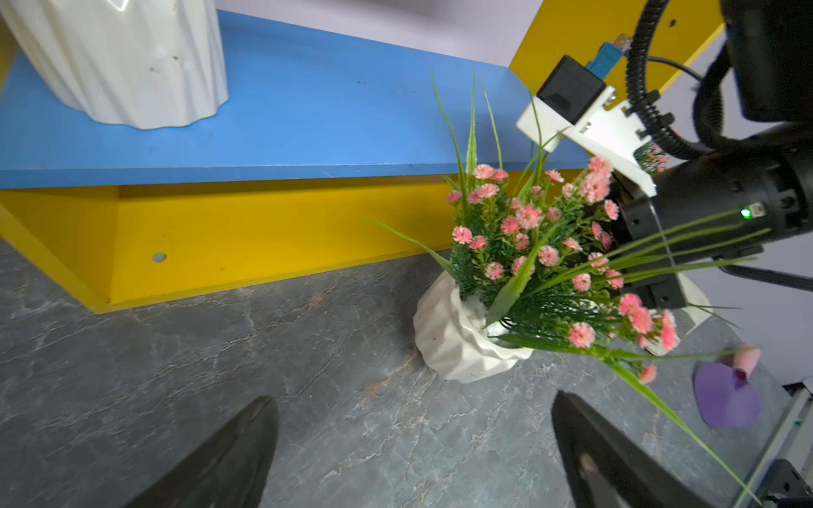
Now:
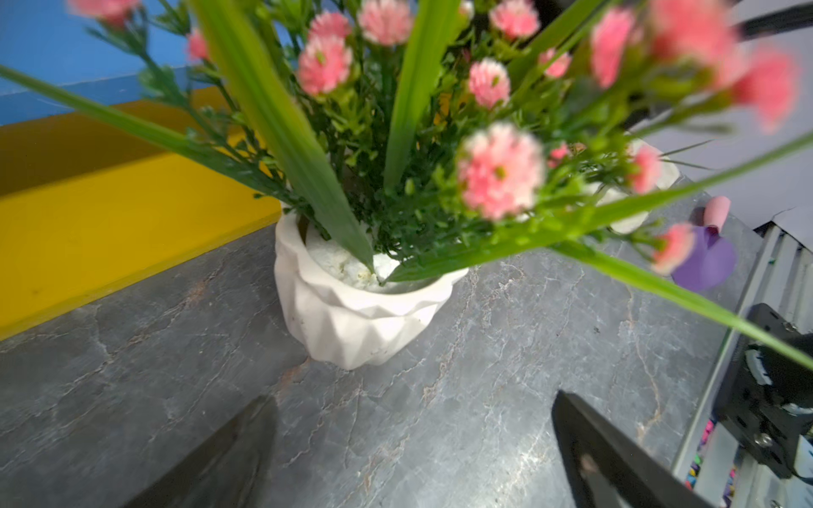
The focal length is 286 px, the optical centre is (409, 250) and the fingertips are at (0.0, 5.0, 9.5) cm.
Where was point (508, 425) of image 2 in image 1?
[538, 492]
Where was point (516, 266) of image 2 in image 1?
[558, 354]
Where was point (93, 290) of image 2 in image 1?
[254, 278]
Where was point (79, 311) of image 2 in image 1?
[240, 290]
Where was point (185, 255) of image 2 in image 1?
[315, 270]
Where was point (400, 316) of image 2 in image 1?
[501, 359]
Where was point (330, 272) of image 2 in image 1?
[465, 319]
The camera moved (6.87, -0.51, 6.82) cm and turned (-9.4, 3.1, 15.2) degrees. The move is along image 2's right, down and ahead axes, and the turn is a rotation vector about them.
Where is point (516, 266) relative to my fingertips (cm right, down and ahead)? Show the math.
Match in image 1: (558, 354)
Lens distortion: small
Without the rotation = (558, 354) rotated by (9.4, -3.1, -15.2) degrees = (549, 264)
Shift in x = 549 - 516 = 33 px
Pixels from centre = 549 - 409 = 140 px
Depth = (focal length · move right - pixels from centre · move ahead) / shift = (286 · 6.87 - 140 · 6.82) / 33 = (1964.82 - 954.8) / 33 = 1010.02 / 33 = 30.6 cm
Right of the camera = (x - centre x) · depth / focal length = (516 - 409) · 30.6 / 286 = 11.4 cm
Down from the camera = (y - centre y) · depth / focal length = (266 - 250) · 30.6 / 286 = 1.7 cm
Offset = (right, down, depth) - fingertips = (11.4, 1.7, 30.6) - (0.0, 5.0, 9.5) = (11.4, -3.3, 21.1) cm
Is that point where the fingertips would close? no
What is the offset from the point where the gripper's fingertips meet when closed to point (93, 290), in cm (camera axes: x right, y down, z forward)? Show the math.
Match in image 1: (254, 278)
Lens distortion: small
Without the rotation = (254, 278) rotated by (9.4, -3.1, -15.2) degrees = (243, 274)
Shift in x = 243 - 93 = 150 px
Pixels from centre = 243 - 409 = -166 px
Depth = (focal length · move right - pixels from centre · move ahead) / shift = (286 · 6.87 - (-166) · 6.82) / 150 = (1964.82 - (-1132.12)) / 150 = 3096.94 / 150 = 20.6 cm
Right of the camera ≈ -22.9 cm
Down from the camera ≈ 2.7 cm
Offset = (right, down, depth) - fingertips = (-22.9, 2.7, 20.6) - (0.0, 5.0, 9.5) = (-22.9, -2.3, 11.1) cm
Is that point where the fingertips would close? no
